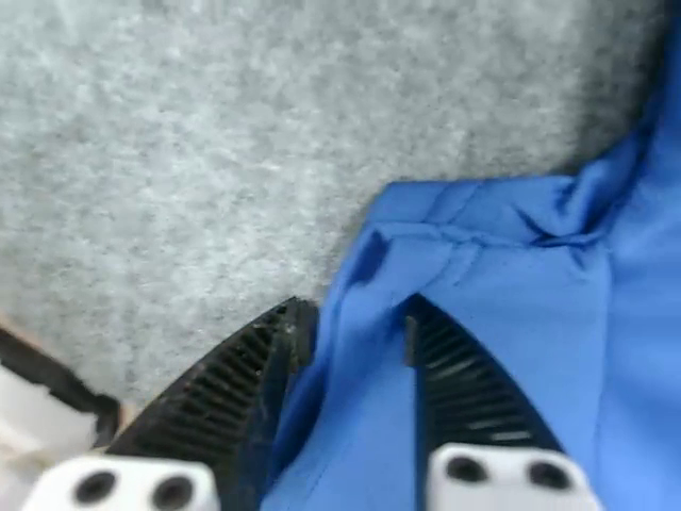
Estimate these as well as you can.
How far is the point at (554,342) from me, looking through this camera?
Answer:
4.4 inches
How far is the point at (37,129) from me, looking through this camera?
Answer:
3.9 inches
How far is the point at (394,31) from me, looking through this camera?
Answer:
3.5 inches
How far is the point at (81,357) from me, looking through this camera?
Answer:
5.2 inches
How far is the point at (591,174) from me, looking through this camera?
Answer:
3.9 inches
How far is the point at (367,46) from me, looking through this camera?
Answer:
3.6 inches
